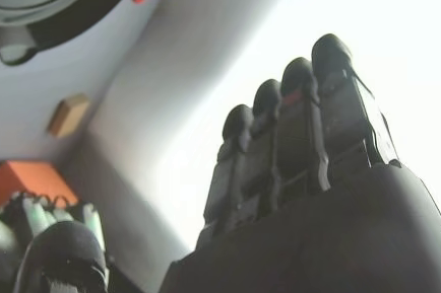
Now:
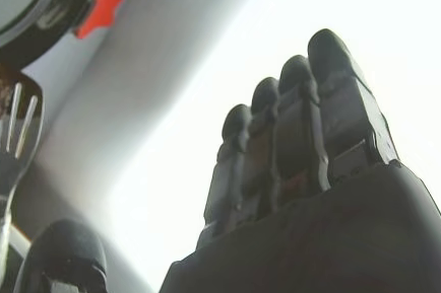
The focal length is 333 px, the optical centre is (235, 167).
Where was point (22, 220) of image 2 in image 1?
[75, 185]
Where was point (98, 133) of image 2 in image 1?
[149, 102]
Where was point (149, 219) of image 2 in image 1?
[196, 190]
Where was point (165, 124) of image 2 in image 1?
[216, 94]
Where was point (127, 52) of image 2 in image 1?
[181, 18]
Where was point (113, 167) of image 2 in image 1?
[162, 137]
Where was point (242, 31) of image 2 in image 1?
out of view
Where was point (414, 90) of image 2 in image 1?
out of view
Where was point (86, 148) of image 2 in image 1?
[137, 117]
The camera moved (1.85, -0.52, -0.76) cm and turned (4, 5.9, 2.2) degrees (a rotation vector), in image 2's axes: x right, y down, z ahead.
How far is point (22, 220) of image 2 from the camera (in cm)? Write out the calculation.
In image 1: (75, 185)
Lens distortion: small
Without the rotation = (75, 185) rotated by (-4, -5.9, -2.2) degrees = (30, 217)
Parallax in x = 30 - 22 = 8 px, too small to triangulate
Depth by eye: about 52.5 cm
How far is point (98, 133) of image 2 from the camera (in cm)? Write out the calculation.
In image 1: (149, 102)
Lens distortion: small
Without the rotation = (149, 102) rotated by (-4, -5.9, -2.2) degrees = (110, 128)
Parallax in x = 110 - 98 = 12 px
Pixels from centre = 110 - 235 = -125 px
Depth = (focal length * move right - pixels from centre * move ahead) / parallax = (333 * 1.85 - (-125) * (-0.76)) / 12 = (616.05 - 95) / 12 = 521.05 / 12 = 43.4 cm
